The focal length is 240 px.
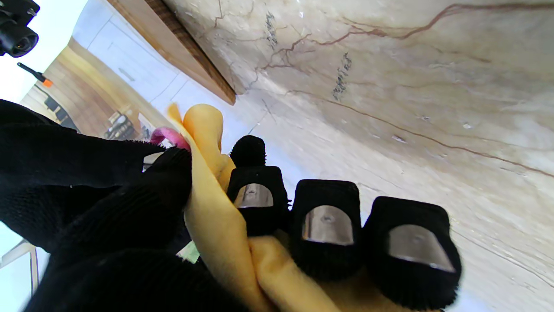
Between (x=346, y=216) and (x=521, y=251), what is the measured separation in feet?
0.534

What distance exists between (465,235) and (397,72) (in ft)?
0.538

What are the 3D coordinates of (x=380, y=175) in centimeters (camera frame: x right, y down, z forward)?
(10.0, 1.0, 21.6)

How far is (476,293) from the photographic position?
1.010 feet

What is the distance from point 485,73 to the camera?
0.074m

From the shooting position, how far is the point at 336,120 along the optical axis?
186 mm

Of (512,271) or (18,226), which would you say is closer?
(18,226)

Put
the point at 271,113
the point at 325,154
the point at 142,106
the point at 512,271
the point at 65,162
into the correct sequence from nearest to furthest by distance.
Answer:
1. the point at 65,162
2. the point at 512,271
3. the point at 325,154
4. the point at 271,113
5. the point at 142,106

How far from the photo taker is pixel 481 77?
7.6 cm

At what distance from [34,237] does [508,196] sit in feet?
0.795

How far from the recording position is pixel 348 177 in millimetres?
300

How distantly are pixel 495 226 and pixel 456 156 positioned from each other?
67 millimetres

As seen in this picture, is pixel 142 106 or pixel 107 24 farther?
pixel 107 24

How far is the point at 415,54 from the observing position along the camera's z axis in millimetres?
87

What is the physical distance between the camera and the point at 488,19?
62 mm

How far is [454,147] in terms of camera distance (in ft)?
0.370

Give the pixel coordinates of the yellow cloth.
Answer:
(216,225)

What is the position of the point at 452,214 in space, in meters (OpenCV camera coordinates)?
(0.133, 0.037, 0.173)
